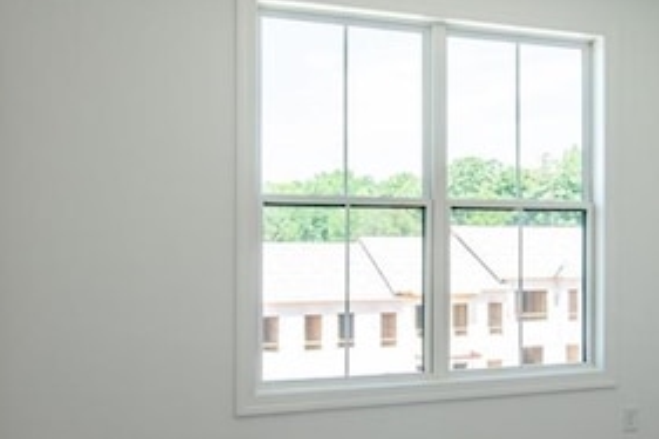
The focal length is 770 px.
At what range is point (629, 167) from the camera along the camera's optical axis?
391 cm

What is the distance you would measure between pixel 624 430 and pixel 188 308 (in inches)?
91.4

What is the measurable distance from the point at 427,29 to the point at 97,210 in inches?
68.6

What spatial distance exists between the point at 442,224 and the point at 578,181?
86 centimetres

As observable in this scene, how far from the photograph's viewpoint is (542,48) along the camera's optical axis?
3956 mm

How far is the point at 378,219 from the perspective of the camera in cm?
367

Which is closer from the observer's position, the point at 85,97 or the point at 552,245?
the point at 85,97

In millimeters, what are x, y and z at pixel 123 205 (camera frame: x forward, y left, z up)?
(3290, 829, 53)

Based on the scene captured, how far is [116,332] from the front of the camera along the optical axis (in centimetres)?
327

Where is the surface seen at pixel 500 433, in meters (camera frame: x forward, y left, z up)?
(3.68, -0.85, -1.06)

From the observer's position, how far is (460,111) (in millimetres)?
3801

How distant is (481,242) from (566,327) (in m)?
0.66

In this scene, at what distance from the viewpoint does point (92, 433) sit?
324cm

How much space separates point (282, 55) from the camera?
3583 mm

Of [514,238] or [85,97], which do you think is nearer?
[85,97]

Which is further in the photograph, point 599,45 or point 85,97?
point 599,45

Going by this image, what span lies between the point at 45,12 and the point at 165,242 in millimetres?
1019

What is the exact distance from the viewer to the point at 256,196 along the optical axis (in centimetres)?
344

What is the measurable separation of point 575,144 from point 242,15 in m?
1.83

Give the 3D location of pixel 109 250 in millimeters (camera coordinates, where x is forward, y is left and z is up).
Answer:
(3274, 883, -129)

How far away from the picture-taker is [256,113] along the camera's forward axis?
11.3ft
